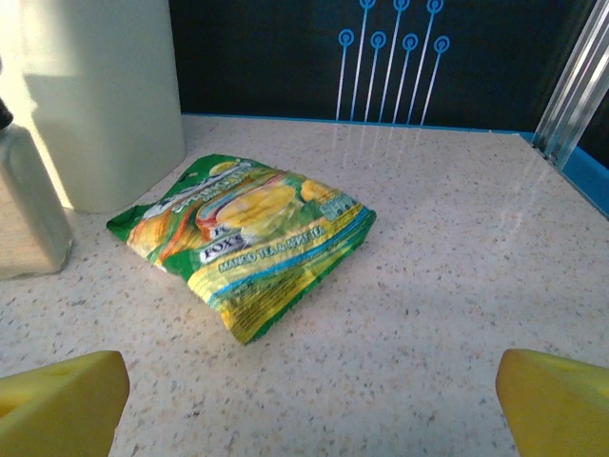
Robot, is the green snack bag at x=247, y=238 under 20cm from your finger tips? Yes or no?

yes

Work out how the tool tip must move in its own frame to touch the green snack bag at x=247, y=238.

left: 3.5cm, down: 2.4cm, forward: 11.9cm

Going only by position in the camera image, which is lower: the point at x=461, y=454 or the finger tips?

the point at x=461, y=454

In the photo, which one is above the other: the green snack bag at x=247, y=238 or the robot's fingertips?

the green snack bag at x=247, y=238

